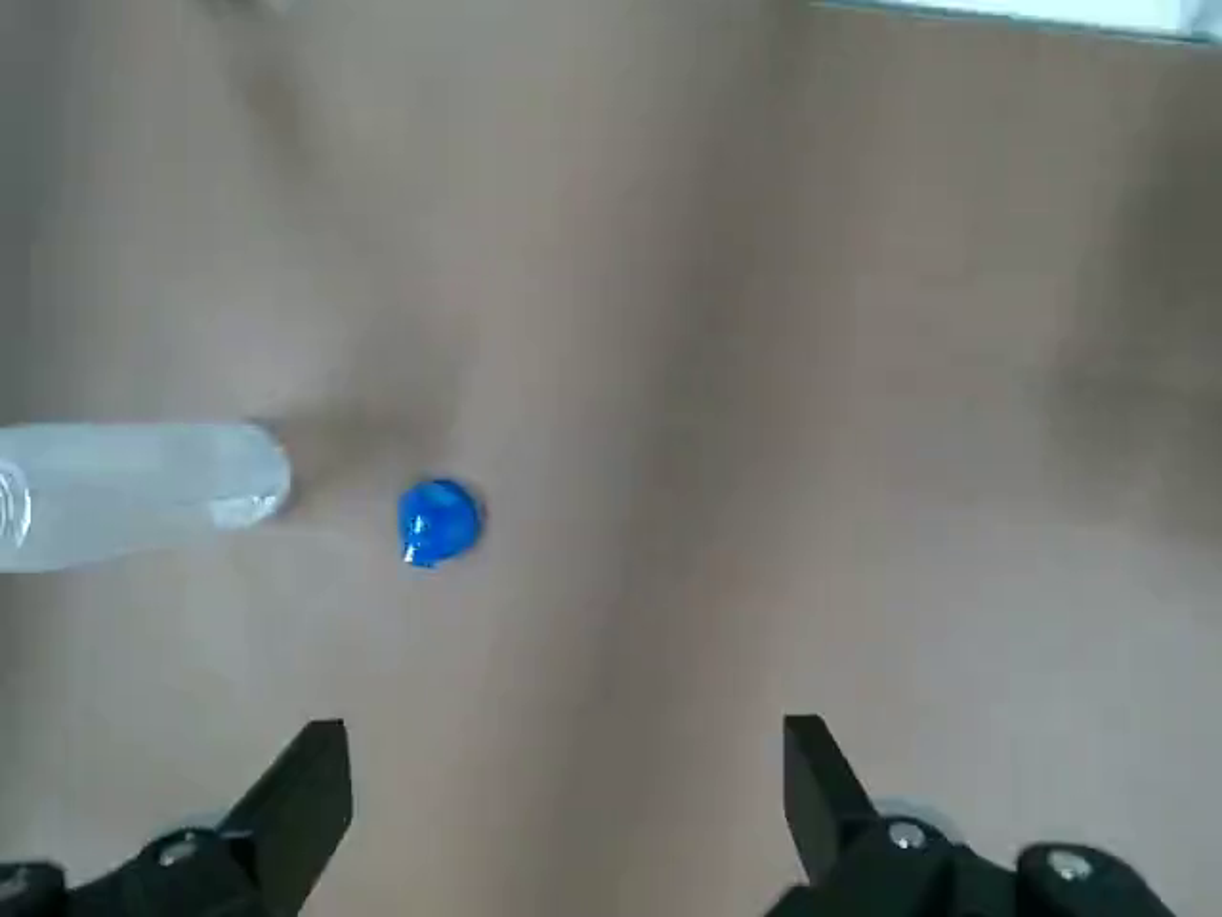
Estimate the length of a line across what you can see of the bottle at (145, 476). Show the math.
Physical size ≈ 8.3 cm
Edges: (145, 425), (145, 547)
Size in the image = 547 − 425 = 122 px
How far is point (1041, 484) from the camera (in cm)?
51.3
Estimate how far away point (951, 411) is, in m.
0.52
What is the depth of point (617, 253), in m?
0.56
